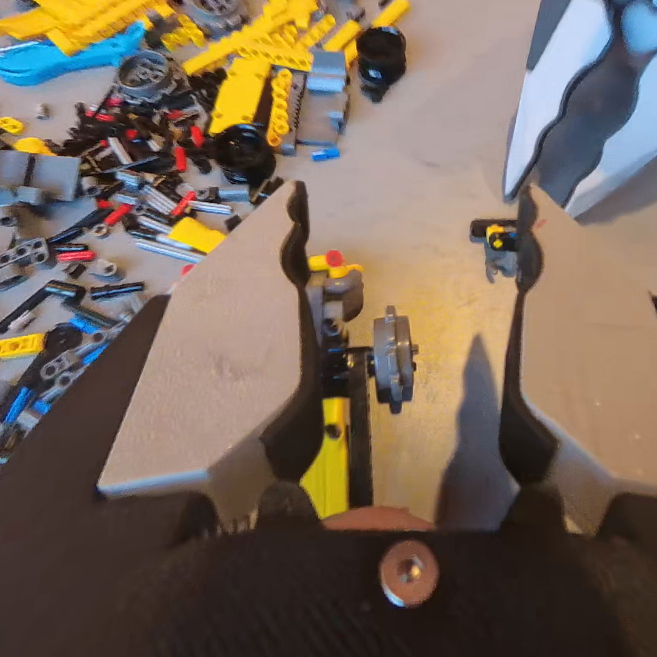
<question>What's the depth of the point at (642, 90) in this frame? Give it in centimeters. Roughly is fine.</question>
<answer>18 centimeters</answer>
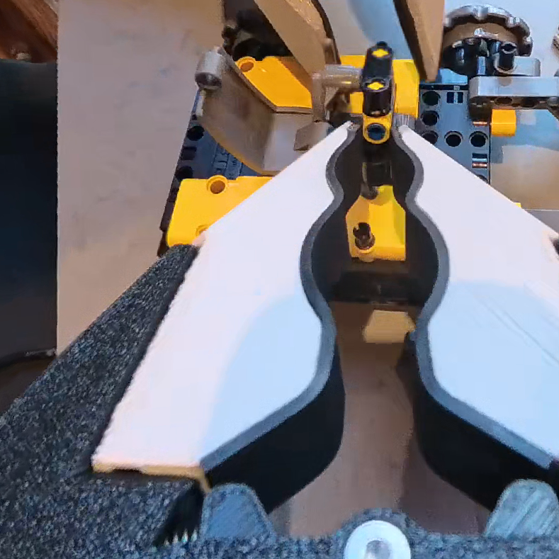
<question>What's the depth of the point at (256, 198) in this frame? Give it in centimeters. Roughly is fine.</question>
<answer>11 centimeters</answer>
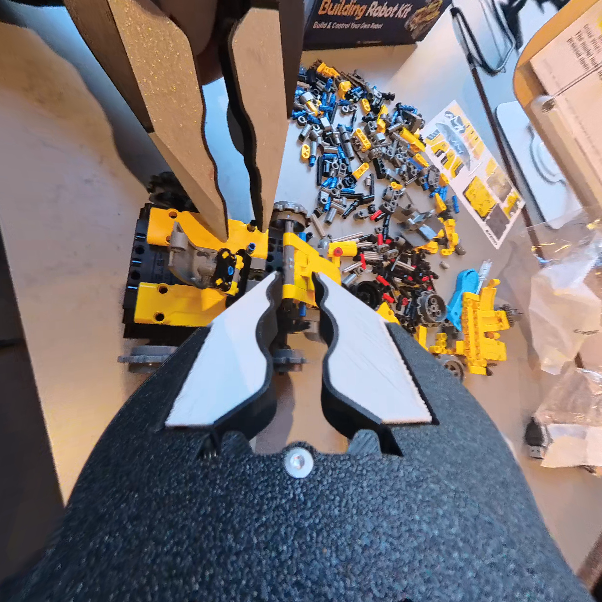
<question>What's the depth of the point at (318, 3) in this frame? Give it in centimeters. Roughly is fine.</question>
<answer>23 centimeters</answer>
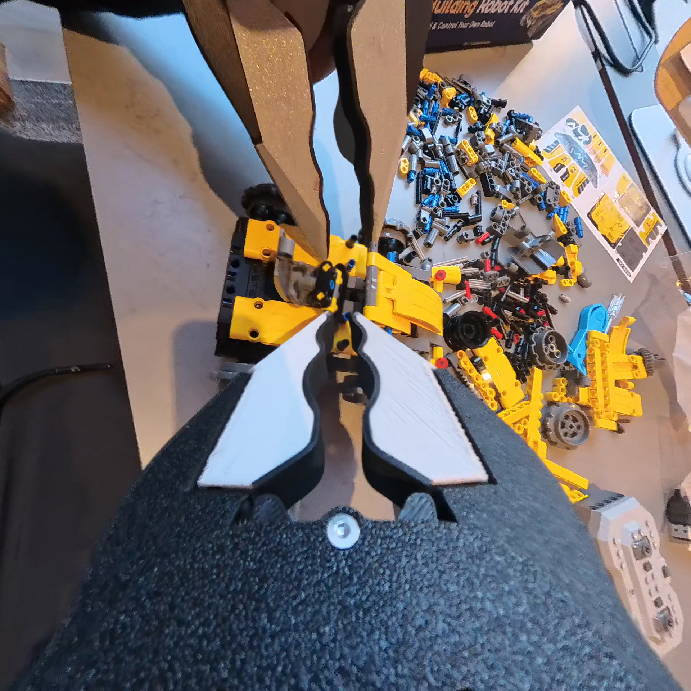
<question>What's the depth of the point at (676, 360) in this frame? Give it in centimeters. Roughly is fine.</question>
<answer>31 centimeters</answer>
